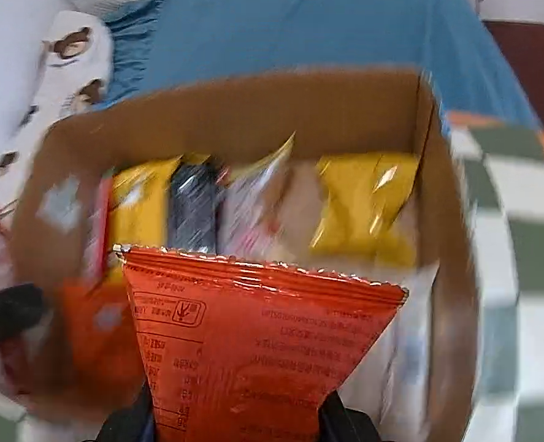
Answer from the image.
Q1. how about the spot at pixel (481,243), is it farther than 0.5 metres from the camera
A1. no

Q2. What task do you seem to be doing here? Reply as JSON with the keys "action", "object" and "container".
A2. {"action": "moving a packet into or out of a box", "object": "orange-red packet", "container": "cardboard box"}

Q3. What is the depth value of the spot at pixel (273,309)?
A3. 0.085 metres

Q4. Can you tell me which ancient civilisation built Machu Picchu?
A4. Machu Picchu was built by the Inca civilisation in the 15th century.

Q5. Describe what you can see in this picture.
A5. An orange-red packet is held up close to the camera over an open cardboard box containing several colourful packages, with blue fabric behind it and a checked surface to the right.

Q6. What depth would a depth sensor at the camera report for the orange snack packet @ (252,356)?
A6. 0.084 metres

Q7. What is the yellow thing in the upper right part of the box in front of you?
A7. It looks like a shiny yellow packet.

